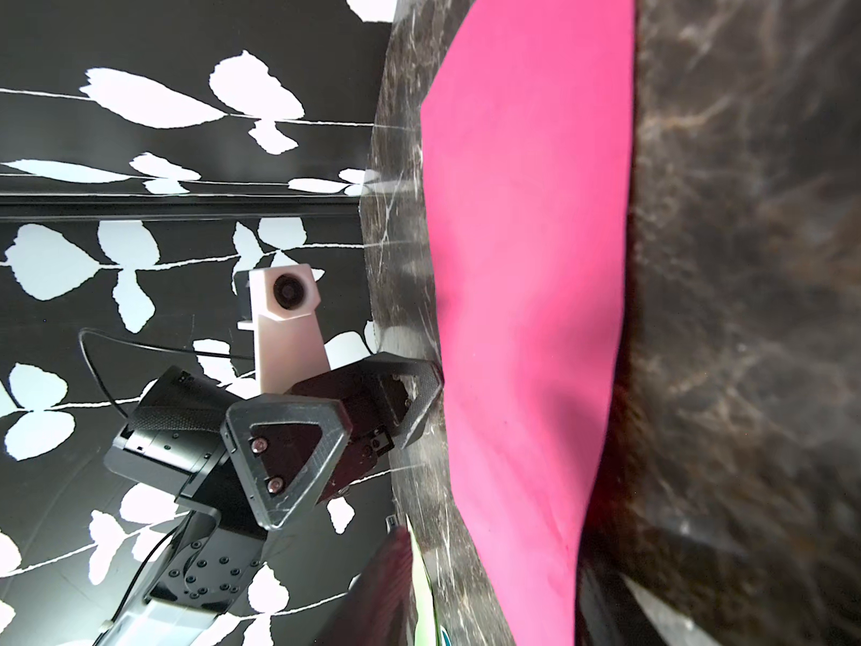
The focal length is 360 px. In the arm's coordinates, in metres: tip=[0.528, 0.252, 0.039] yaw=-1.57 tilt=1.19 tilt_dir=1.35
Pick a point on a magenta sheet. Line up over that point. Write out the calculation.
Magenta sheet: at (528, 109)
Going straight down, the gripper lands at: (553, 516)
Error right in the picture ≈ -0.014 m
Error up in the picture ≈ 0.100 m
Picture right, in the arm's axes = (cos(yaw), sin(yaw)) = (cos(-1.57), sin(-1.57)) = (0.001, -1.000)
Picture up, in the arm's axes = (-sin(yaw), cos(yaw)) = (1.000, 0.001)
Move = error right × picture right + error up × picture up = -0.014 × (0.001, -1.000) + 0.100 × (1.000, 0.001) = (0.100, 0.014) m
New position = tip + move = (0.528, 0.252) + (0.100, 0.014) = (0.628, 0.266) m
Distance to move = √(0.100² + 0.014²) = 0.101 m
Lined up before moving (within 0.02 m)? 0.101 ≥ 0.02, so no
